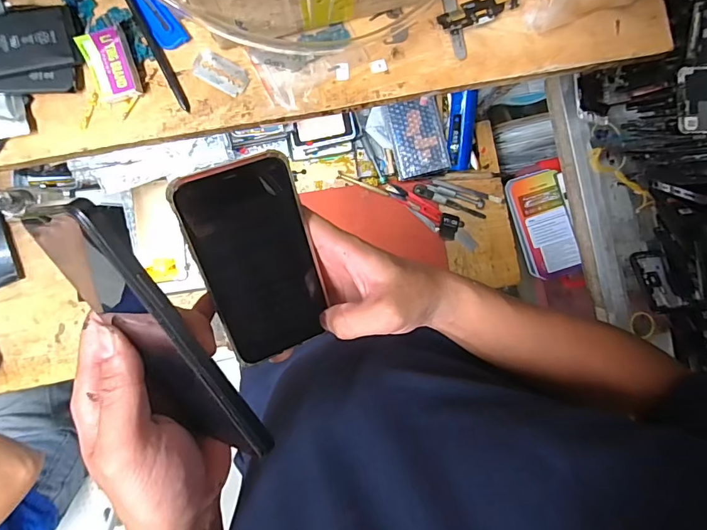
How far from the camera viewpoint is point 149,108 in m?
0.317

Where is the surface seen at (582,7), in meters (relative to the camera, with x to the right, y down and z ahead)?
(0.173, -0.194, 0.302)

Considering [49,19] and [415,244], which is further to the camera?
[415,244]

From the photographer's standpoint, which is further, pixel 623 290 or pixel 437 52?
pixel 623 290

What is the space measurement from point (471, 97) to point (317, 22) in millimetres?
406

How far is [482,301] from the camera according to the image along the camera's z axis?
13.76 inches

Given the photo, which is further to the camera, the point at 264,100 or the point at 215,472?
the point at 264,100

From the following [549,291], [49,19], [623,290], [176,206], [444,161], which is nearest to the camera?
[176,206]

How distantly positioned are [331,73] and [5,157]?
9.59 inches

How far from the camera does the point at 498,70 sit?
0.320 metres

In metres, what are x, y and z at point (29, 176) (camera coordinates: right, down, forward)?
(-0.505, -0.141, 0.690)

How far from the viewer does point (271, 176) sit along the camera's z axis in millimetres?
285

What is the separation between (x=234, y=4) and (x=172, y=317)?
19.2 cm

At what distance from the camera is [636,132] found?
473mm

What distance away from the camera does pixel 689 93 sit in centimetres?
41.3

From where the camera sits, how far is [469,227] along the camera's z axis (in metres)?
0.720

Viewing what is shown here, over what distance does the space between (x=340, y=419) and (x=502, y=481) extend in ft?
0.406

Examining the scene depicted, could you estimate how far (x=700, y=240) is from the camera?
436 millimetres

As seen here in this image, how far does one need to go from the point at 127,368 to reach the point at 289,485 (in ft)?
0.435

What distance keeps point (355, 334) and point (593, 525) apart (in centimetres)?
16.2

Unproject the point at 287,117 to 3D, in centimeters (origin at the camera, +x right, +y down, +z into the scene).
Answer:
(-4.9, -11.4, 32.4)

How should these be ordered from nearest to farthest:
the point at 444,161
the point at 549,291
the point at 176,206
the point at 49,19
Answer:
the point at 176,206 → the point at 49,19 → the point at 444,161 → the point at 549,291

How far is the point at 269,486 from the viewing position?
307 millimetres
